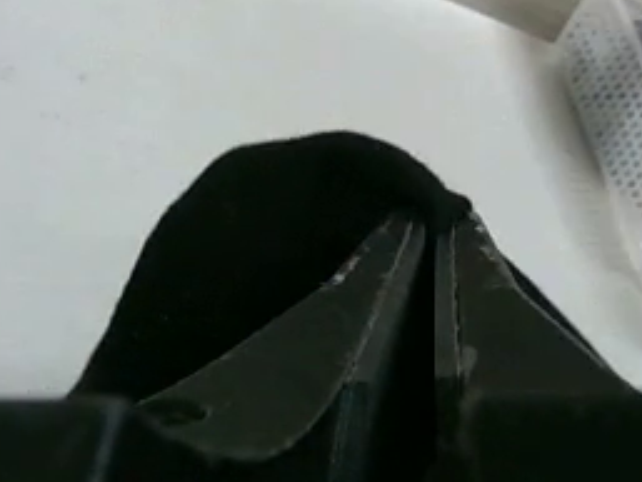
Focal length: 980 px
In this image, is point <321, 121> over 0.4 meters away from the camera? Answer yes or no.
yes
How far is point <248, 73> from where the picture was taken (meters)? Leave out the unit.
0.628
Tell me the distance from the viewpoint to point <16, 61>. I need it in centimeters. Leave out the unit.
52.8
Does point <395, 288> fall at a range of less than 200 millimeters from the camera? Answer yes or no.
yes
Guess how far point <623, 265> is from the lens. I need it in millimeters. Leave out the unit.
780
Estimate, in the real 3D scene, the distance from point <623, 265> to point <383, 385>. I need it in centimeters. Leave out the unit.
73.9
